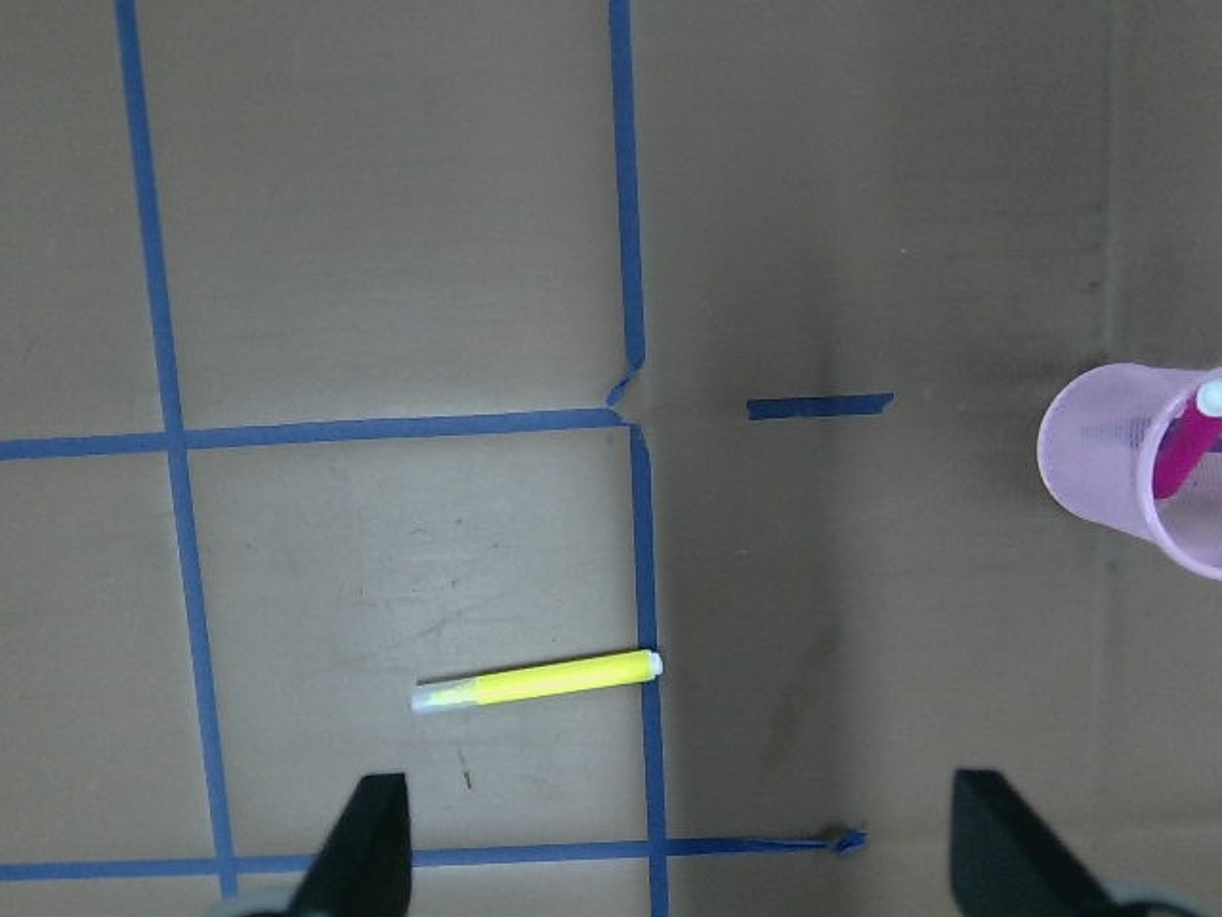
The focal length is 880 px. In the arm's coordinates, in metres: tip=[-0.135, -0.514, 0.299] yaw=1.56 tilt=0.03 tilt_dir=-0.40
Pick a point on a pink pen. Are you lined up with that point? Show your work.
Pink pen: pixel (1177, 467)
Where the gripper would land: (647, 492)
Offset right in the picture: about 0.233 m
Offset up in the picture: about 0.021 m
Picture right, in the arm's axes = (cos(yaw), sin(yaw)) = (cos(1.56), sin(1.56)) = (0.011, 1.000)
Picture up, in the arm's axes = (-sin(yaw), cos(yaw)) = (-1.000, 0.011)
Move = offset right * picture right + offset up * picture up = 0.233 * (0.011, 1.000) + 0.021 * (-1.000, 0.011) = (-0.018, 0.233) m
Goal = tip + move = (-0.135, -0.514) + (-0.018, 0.233) = (-0.153, -0.281) m
Distance to move = sqrt((-0.018)^2 + 0.233^2) = 0.234 m
Lined up (within 0.02 m)? 0.234 >= 0.02, so no
